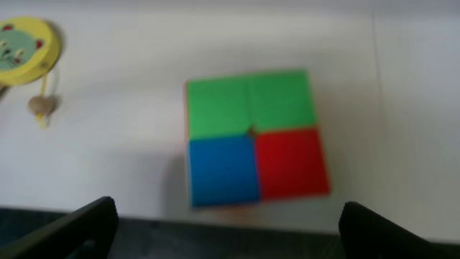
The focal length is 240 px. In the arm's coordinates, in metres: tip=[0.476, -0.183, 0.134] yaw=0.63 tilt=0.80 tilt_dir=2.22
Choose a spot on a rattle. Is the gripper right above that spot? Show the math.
Rattle: pixel (25, 43)
Where the gripper would land: (230, 204)
Gap right in the image ~ -0.133 m
Gap up in the image ~ 0.094 m
Image right, in the arm's axes = (cos(yaw), sin(yaw)) = (cos(0.63), sin(0.63)) = (0.808, 0.589)
Image up, in the arm's axes = (-sin(yaw), cos(yaw)) = (-0.589, 0.808)
Move = gap right * image right + gap up * image up = -0.133 * (0.808, 0.589) + 0.094 * (-0.589, 0.808) = (-0.163, -0.002) m
Goal = tip + move = (0.476, -0.183) + (-0.163, -0.002) = (0.313, -0.185) m
Distance to move = sqrt((-0.163)**2 + (-0.002)**2) = 0.163 m
Lined up (within 0.02 m)? 0.163 >= 0.02, so no
